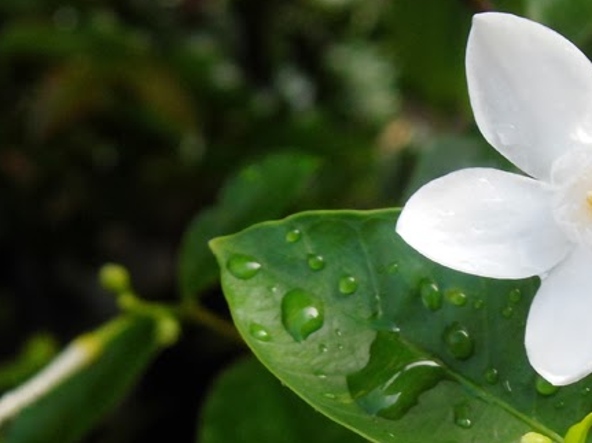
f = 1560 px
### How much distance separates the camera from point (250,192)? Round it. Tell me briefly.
It's roughly 8 inches from the lens.

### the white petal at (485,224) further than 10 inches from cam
no

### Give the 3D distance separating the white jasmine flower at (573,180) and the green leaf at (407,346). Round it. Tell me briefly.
Around 1 inch, point to point.

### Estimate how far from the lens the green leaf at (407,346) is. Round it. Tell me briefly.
The camera is 6 inches from the green leaf at (407,346).

